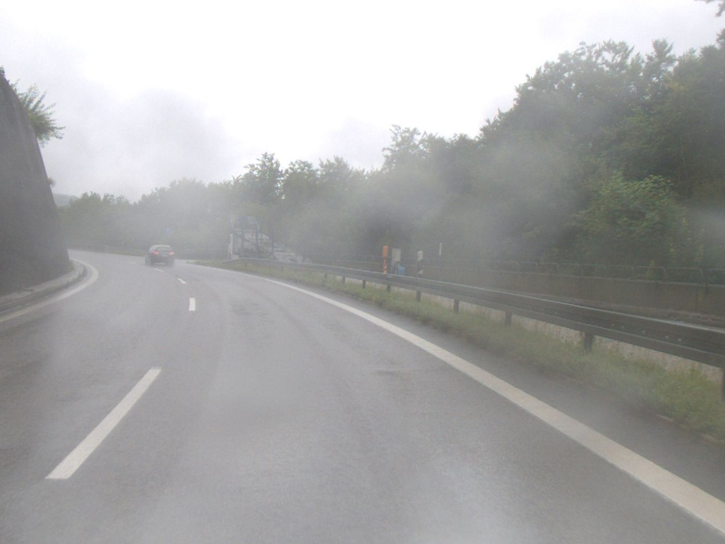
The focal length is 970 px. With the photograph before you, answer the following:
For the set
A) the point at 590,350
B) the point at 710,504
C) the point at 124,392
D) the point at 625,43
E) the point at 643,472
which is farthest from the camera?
the point at 625,43

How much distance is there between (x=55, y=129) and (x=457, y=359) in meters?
51.4

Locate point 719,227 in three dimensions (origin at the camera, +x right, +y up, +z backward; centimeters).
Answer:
(1392, 166, -3837)

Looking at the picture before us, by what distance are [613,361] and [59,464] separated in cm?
689

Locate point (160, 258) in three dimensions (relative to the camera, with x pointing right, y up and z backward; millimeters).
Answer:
(-15024, 951, -71937)

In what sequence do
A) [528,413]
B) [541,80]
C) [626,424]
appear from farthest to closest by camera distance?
1. [541,80]
2. [528,413]
3. [626,424]

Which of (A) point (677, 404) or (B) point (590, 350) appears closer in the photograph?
(A) point (677, 404)

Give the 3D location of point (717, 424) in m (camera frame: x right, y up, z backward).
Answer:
(2.86, -1.17, -7.97)

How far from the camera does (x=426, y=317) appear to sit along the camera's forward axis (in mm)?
20448

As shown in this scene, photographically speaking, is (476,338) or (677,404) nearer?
(677,404)

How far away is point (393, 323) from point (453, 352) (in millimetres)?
5361

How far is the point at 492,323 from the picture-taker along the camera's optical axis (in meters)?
17.7

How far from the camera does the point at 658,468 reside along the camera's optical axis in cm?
695

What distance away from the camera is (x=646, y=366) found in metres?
11.2

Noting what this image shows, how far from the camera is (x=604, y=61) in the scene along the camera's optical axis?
65.1 metres

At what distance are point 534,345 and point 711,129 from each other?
36894mm

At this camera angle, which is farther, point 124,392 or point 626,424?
point 124,392

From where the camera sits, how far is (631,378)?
10.0 m

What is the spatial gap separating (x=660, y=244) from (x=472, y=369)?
24236 millimetres

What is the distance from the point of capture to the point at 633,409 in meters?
9.49

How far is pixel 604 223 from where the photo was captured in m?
36.1

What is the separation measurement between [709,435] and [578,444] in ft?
3.48

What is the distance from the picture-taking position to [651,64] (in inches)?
2454
